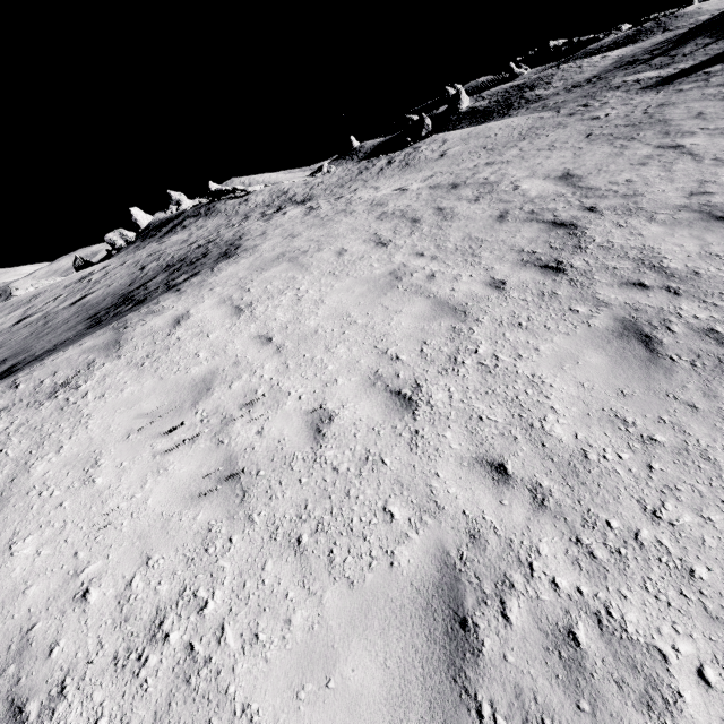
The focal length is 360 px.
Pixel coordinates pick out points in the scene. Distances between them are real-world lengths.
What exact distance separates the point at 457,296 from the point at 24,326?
1827 centimetres

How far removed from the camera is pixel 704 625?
243cm

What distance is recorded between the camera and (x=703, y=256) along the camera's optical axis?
572cm

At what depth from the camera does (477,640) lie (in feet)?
8.31

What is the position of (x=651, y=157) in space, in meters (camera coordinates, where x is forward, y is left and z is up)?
(10.16, -8.11, 5.73)

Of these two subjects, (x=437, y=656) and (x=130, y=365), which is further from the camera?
(x=130, y=365)

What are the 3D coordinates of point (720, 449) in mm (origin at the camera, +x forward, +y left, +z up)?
(3289, -3253, -797)

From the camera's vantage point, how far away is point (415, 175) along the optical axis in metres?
19.9

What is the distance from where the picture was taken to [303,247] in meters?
10.3

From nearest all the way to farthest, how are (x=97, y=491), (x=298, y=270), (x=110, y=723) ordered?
1. (x=110, y=723)
2. (x=97, y=491)
3. (x=298, y=270)

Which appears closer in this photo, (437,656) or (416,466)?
(437,656)

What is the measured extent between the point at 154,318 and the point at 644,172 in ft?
40.6

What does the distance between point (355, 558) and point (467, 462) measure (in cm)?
141

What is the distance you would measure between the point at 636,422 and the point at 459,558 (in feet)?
7.70

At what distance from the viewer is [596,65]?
42375 millimetres

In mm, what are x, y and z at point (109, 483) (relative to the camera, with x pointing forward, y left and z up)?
(4066, 2840, -1366)

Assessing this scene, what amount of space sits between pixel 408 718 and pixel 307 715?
66 cm

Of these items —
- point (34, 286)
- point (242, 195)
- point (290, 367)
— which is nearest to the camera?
point (290, 367)

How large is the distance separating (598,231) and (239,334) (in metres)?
7.28

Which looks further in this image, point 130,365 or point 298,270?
point 298,270

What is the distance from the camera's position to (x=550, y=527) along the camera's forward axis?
304cm

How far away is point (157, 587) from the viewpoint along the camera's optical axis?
10.3 ft

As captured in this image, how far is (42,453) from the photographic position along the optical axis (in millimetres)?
4520
